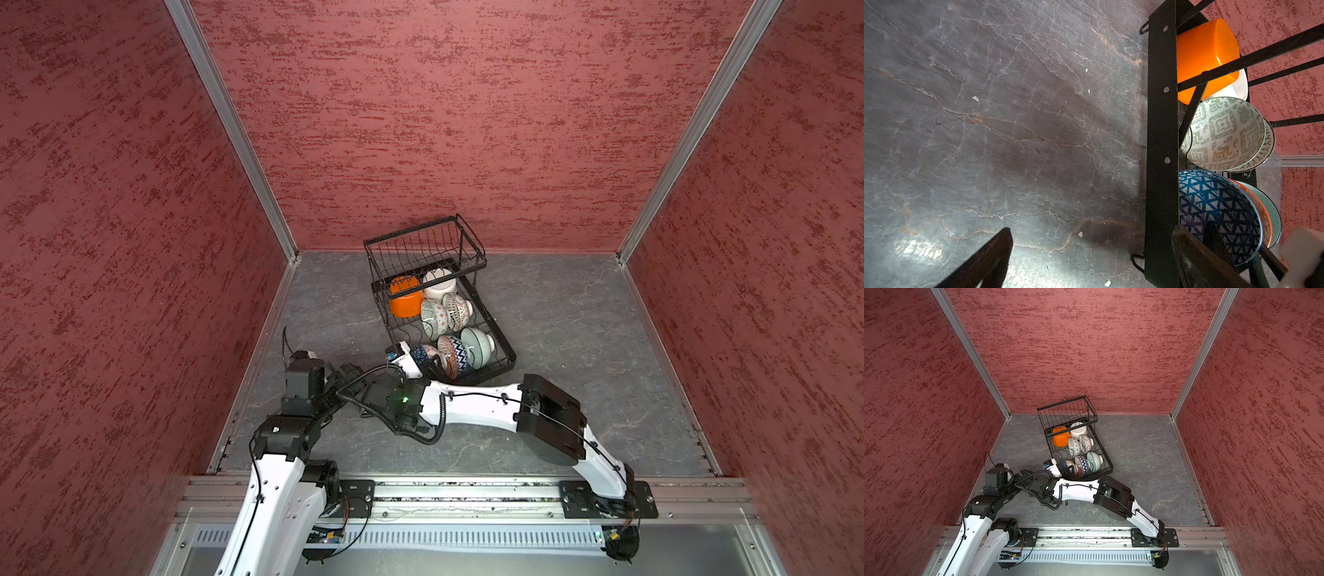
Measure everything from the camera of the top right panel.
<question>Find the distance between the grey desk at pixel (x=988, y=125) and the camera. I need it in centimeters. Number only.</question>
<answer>16.9</answer>
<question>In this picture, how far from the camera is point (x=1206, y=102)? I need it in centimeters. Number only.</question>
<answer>29.2</answer>
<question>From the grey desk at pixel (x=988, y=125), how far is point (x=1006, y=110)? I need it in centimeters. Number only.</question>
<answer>2.3</answer>
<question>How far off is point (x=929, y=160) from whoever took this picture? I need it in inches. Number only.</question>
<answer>5.7</answer>
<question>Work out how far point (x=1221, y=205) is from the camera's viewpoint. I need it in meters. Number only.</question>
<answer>0.212</answer>
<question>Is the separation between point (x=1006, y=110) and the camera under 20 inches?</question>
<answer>yes</answer>
